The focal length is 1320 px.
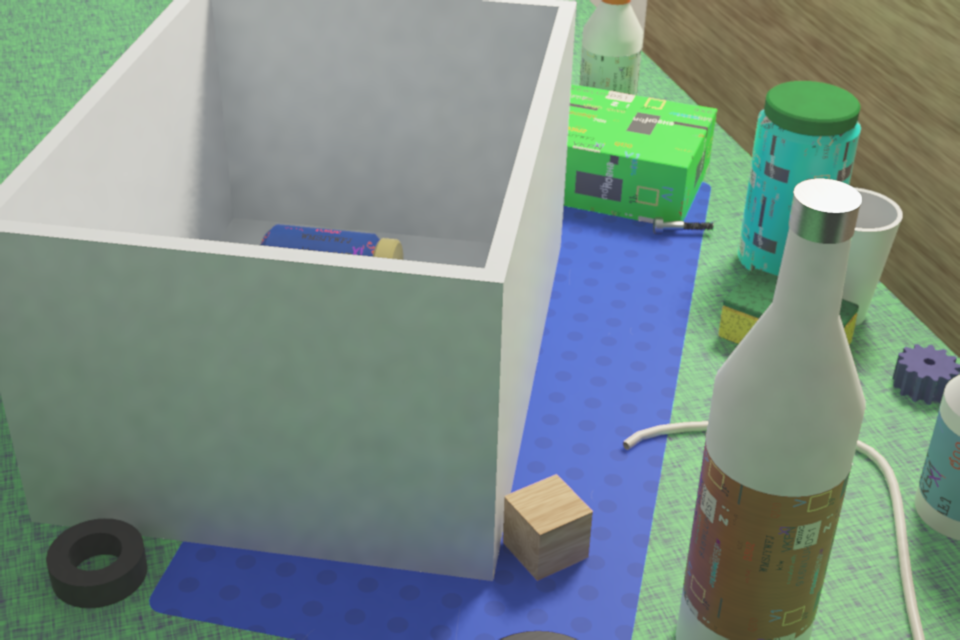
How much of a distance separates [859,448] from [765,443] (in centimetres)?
30.0

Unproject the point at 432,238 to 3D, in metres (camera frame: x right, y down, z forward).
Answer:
(-0.041, -0.070, 1.136)

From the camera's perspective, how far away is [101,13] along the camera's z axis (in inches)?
60.74

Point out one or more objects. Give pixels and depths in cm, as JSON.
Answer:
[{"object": "gear", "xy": [924, 373], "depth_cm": 95.8}, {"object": "bolt", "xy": [680, 226], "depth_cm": 114.9}]

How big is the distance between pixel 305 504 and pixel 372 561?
0.058 meters

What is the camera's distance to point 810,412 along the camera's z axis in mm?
635

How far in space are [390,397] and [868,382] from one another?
420 millimetres

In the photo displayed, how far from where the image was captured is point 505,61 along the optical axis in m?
1.035

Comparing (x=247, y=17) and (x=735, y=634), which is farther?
(x=247, y=17)

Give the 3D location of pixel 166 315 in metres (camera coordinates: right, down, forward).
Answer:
(-0.175, -0.003, 0.732)

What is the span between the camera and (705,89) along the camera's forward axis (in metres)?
1.777

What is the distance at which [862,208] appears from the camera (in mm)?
1037

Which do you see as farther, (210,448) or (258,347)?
(210,448)

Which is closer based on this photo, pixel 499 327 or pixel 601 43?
pixel 499 327

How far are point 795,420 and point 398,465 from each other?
0.798 ft

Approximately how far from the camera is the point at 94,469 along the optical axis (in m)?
0.810

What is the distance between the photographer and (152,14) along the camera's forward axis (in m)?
1.543

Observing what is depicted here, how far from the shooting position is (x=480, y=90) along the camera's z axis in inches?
41.41
